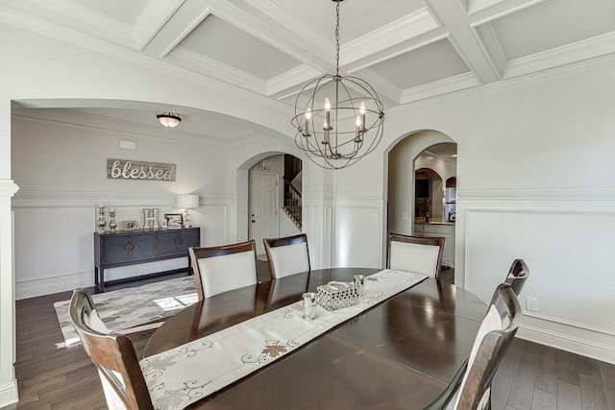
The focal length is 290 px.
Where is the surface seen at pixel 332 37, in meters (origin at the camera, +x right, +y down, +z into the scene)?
(0.20, -1.37, 2.38)

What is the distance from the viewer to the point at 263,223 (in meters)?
7.10

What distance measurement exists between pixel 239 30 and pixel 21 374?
313 centimetres

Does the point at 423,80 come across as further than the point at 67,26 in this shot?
Yes

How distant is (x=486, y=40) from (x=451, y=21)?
54cm

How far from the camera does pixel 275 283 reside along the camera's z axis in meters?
2.13

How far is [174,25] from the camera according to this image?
2.05m

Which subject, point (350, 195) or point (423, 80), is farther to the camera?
point (350, 195)

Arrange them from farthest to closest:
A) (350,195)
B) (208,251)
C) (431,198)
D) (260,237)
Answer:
(431,198), (260,237), (350,195), (208,251)

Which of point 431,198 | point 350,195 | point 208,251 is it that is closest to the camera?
point 208,251

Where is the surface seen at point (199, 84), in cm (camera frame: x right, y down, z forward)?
(-108, -120, 290)

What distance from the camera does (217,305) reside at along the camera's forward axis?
1.68 m

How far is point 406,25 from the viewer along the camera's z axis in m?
2.16

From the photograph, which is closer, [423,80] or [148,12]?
[148,12]

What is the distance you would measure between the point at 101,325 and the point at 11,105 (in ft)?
6.43

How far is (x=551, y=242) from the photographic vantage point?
2705mm

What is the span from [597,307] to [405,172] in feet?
9.14

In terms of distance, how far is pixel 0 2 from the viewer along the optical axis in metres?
1.88

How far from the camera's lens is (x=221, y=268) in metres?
2.05

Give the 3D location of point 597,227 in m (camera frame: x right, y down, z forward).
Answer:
(2.49, 0.19, 2.49)

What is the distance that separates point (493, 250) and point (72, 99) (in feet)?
13.3

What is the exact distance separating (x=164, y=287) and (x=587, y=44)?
5.50 meters

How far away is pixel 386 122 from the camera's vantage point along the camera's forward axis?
3869 mm
